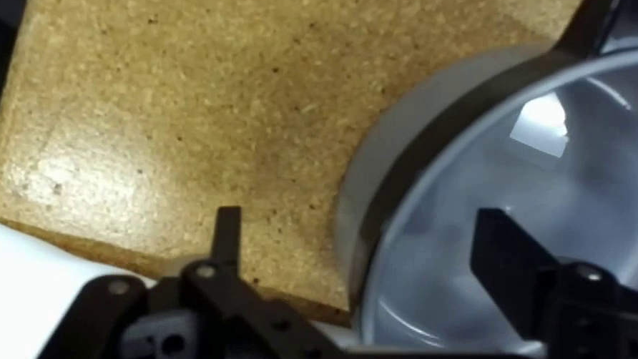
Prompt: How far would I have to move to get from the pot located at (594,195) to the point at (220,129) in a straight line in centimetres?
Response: Approximately 13.2 cm.

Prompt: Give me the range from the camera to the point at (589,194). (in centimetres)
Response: Approximately 19.4 cm.

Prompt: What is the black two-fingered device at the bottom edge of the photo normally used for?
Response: Gripping and picking up objects

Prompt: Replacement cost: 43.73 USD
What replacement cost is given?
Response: The replacement cost given is 43.73 USD.

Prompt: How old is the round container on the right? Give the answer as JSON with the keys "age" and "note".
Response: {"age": null, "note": "The container's age can't be told from the photo."}

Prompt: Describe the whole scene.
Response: A round grey container with a dark band around its outside sits on a speckled tan surface. Black gripper fingers reach in from the bottom of the view, one of them over the container's opening. Something white is visible in the lower left corner, and light reflects off both the surface and the inside of the container.

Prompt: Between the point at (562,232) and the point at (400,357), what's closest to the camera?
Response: The point at (400,357).

